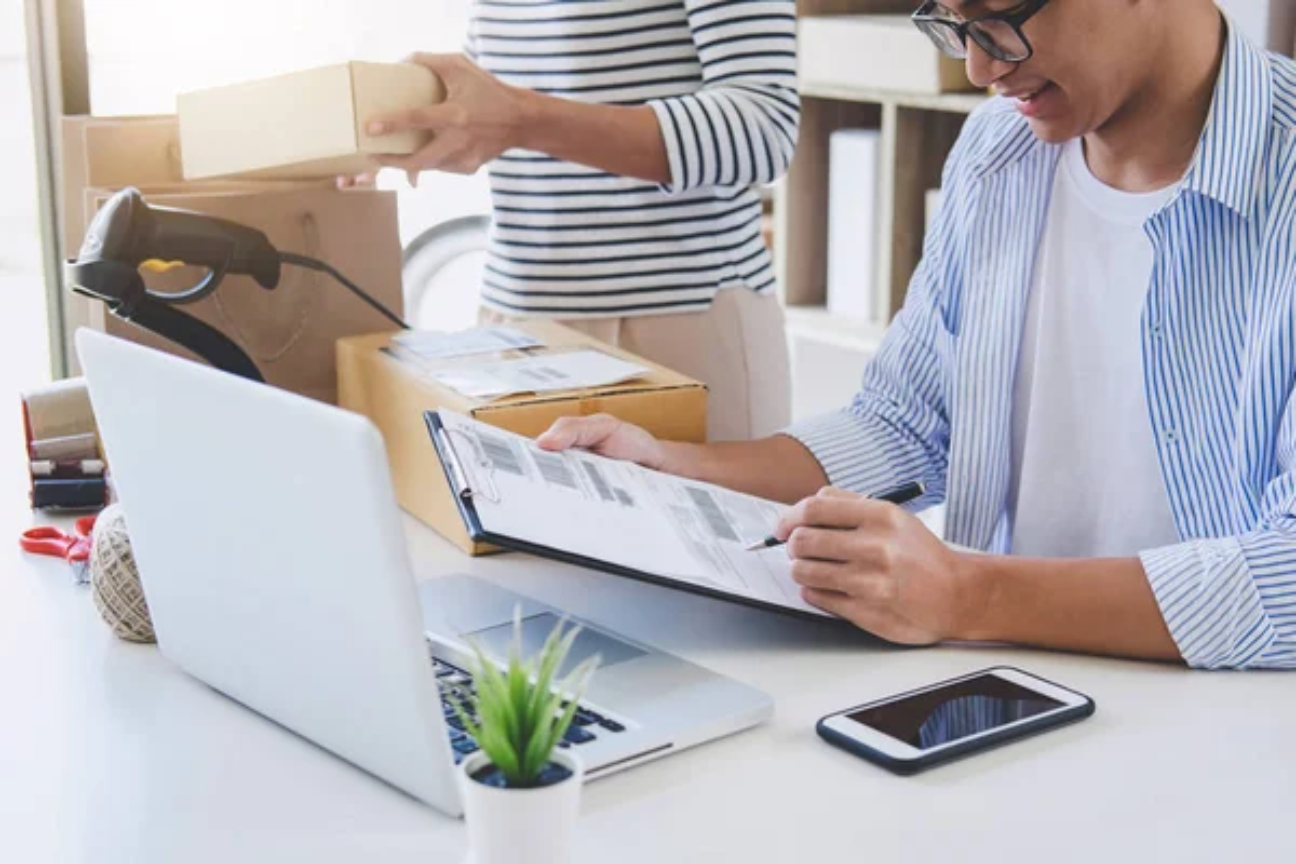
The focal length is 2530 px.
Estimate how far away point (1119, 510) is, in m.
1.580
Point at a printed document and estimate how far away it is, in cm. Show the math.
Pixel: (625, 515)
Opposite edges: (456, 454), (828, 614)
Apparent size = √((828 - 456)² + (614 - 454)²) = 405 px
Actual size ≈ 22.5 cm
Depth = focal length × actual size / apparent size = 2530 × 22.5 / 405 = 140.6 cm
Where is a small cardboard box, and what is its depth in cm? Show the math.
Pixel: (515, 413)
Opposite edges: (342, 405), (705, 396)
Apparent size = √((705 - 342)² + (405 - 396)²) = 363 px
Actual size ≈ 23.2 cm
Depth = focal length × actual size / apparent size = 2530 × 23.2 / 363 = 161.7 cm
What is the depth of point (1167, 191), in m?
1.544
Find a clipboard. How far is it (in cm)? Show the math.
Pixel: (484, 489)
Opposite edges: (441, 467), (852, 627)
Apparent size = √((852 - 441)² + (627 - 467)²) = 441 px
Actual size ≈ 23.8 cm
Depth = focal length × actual size / apparent size = 2530 × 23.8 / 441 = 136.5 cm
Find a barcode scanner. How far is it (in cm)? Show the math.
Pixel: (176, 249)
Opposite edges: (81, 249), (405, 322)
Apparent size = √((405 - 81)² + (322 - 249)²) = 332 px
Actual size ≈ 22.1 cm
Depth = focal length × actual size / apparent size = 2530 × 22.1 / 332 = 168.4 cm
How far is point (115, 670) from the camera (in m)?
1.363
